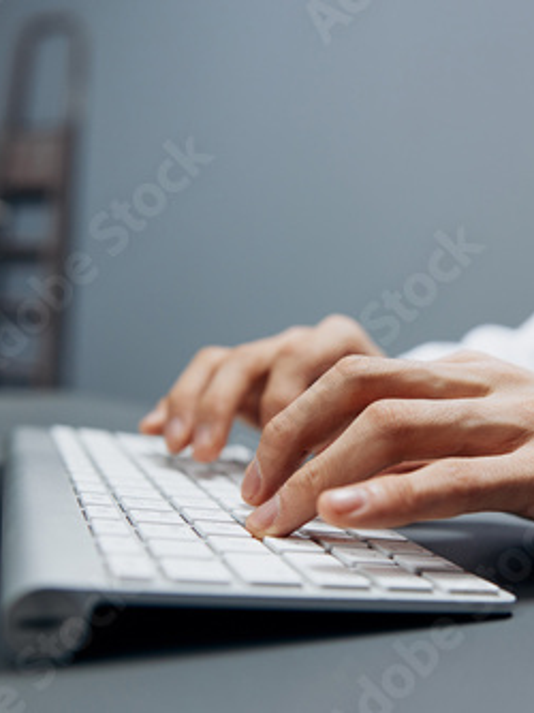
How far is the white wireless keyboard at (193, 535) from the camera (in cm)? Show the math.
Edges: (2, 647), (514, 596)
Actual span ≈ 19.4 cm
Span in the image = √((514 - 2)² + (647 - 596)²) = 515 px
Focal length ≈ 850 px
Depth = focal length · actual span / span in the image = 850 · 19.4 / 515 = 32.0 cm
